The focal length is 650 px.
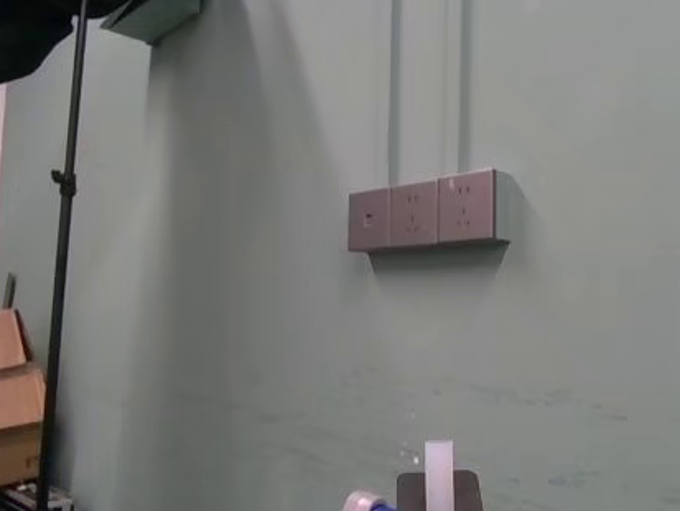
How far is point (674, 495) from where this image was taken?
0.620 metres

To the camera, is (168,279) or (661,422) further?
(168,279)

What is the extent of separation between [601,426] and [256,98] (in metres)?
0.864

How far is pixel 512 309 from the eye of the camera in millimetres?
780

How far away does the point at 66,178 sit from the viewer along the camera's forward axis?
114.6cm

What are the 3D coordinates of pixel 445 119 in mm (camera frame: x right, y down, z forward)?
(146, -187, 883)

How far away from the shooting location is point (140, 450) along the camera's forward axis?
148.9 cm

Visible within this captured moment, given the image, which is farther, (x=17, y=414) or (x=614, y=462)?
(x=17, y=414)

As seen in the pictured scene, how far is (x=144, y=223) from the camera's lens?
1.561 metres

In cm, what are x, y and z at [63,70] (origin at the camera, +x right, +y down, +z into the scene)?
(-84.8, -57.2, 207.6)

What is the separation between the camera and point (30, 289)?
216.3 centimetres

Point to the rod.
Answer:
(440,506)

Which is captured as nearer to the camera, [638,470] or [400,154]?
[638,470]

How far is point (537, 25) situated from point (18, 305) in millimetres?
1998

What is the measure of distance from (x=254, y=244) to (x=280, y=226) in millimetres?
85

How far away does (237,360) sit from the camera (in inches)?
48.13

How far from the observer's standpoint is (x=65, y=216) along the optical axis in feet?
3.859

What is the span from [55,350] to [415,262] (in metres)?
0.654
